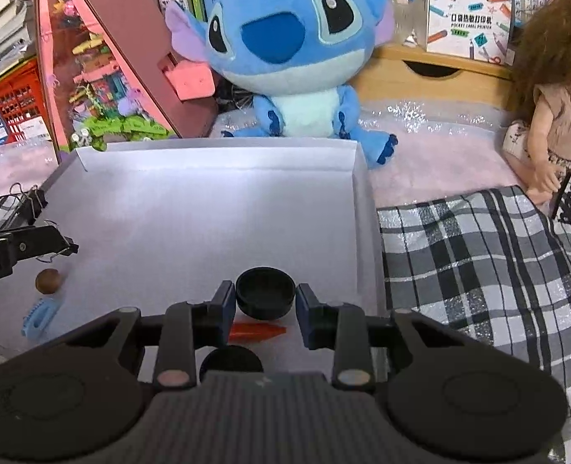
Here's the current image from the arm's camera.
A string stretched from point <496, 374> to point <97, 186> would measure 32.7 centimeters.
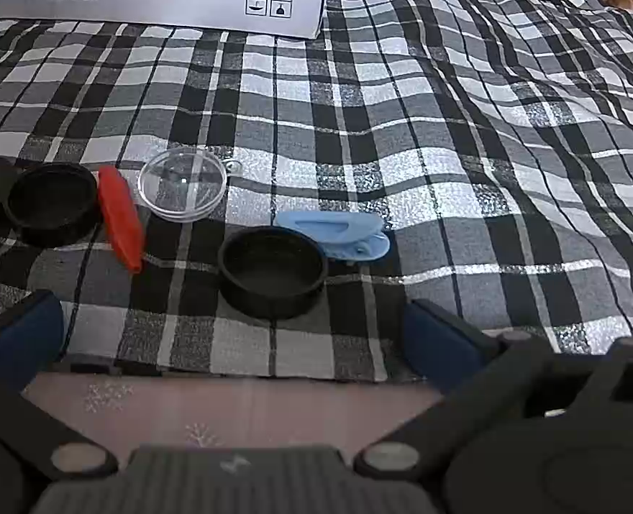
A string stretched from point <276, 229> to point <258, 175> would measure 3.8 centimeters.
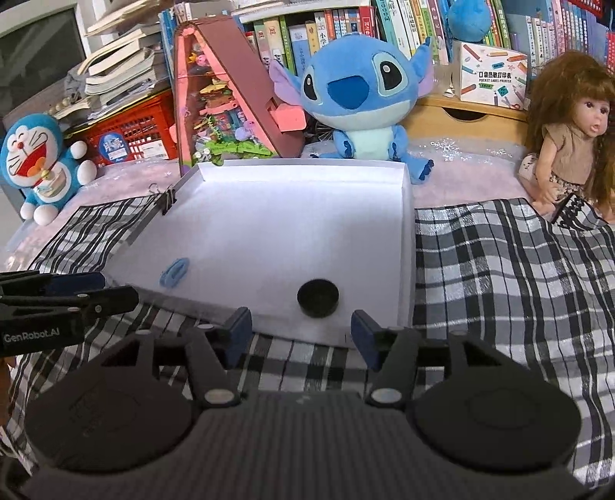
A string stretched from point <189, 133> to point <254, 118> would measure 11.1 centimeters.
